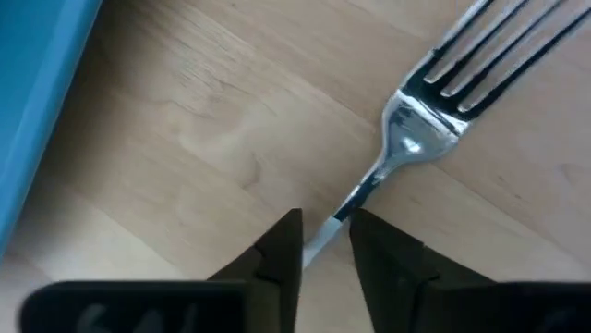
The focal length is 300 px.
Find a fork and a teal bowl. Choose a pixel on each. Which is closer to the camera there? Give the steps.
Fork: at (428, 119), depth ≈ 9.3 cm
Teal bowl: at (46, 26), depth ≈ 11.5 cm
Comparison: 9.3 < 11.5
Closer to the camera: fork
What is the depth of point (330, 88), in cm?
10.1
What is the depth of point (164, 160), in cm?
11.7
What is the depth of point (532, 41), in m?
0.09
